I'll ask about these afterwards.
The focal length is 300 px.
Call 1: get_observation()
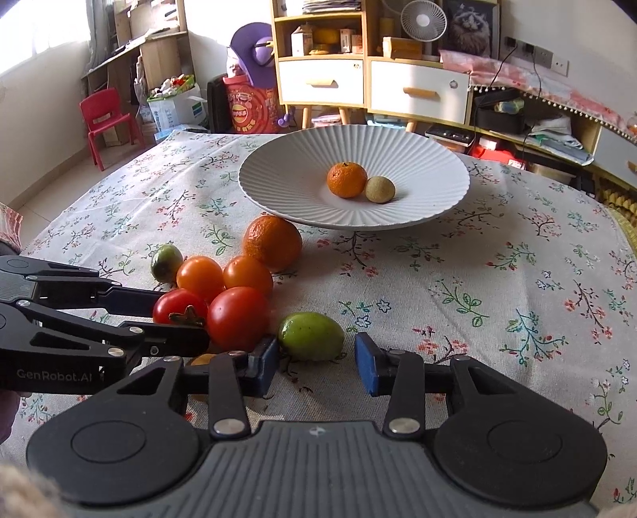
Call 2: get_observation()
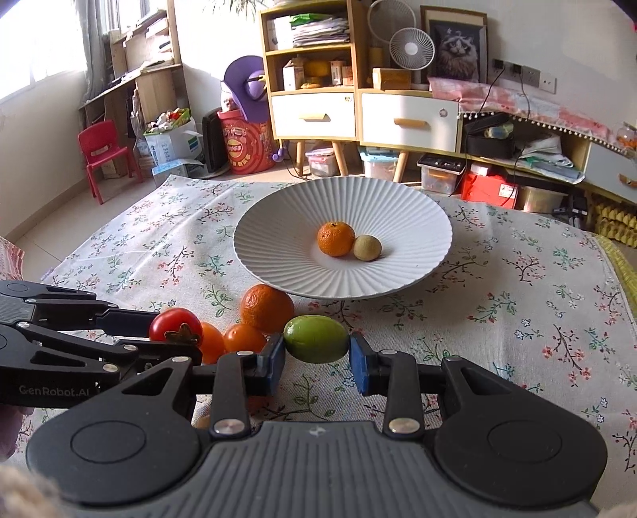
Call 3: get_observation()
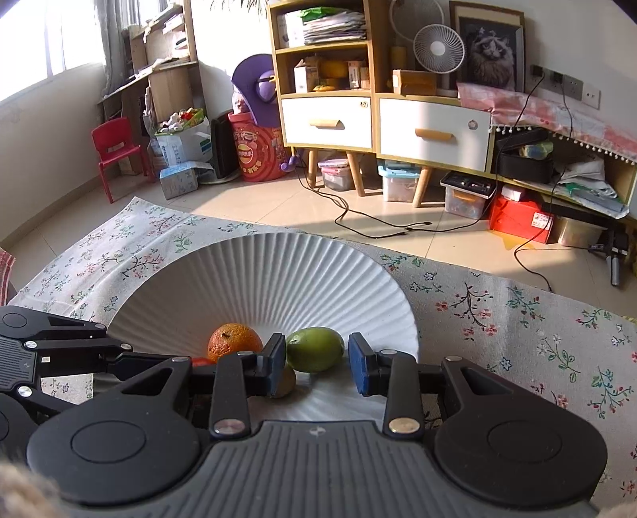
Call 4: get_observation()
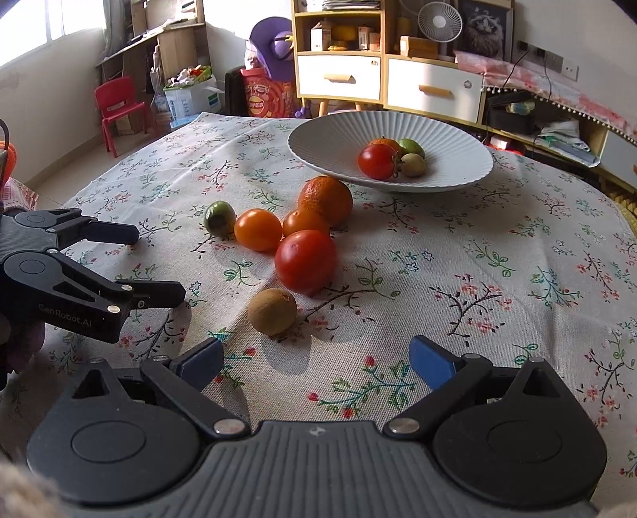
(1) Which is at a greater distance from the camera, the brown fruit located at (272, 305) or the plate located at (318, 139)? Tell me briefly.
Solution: The plate is the more distant one.
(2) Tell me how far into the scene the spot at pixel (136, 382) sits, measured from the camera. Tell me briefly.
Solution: That's 71 millimeters.
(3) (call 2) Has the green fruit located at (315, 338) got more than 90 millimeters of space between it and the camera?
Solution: yes
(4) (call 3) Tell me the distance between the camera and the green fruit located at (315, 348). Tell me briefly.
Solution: About 150 millimeters.
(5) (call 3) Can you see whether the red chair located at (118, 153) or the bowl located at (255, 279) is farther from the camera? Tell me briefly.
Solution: The red chair lies farther out.
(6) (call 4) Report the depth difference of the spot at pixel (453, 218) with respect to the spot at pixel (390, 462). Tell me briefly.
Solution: Approximately 187 millimeters.
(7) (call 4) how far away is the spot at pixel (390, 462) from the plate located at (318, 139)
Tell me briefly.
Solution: Estimated: 311 millimeters.
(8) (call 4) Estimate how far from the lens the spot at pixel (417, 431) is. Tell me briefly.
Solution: I'd estimate 51 millimeters.
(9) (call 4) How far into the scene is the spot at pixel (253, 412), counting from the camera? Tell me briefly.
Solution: Close to 130 millimeters.
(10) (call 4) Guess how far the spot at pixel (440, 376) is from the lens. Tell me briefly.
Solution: About 99 millimeters.
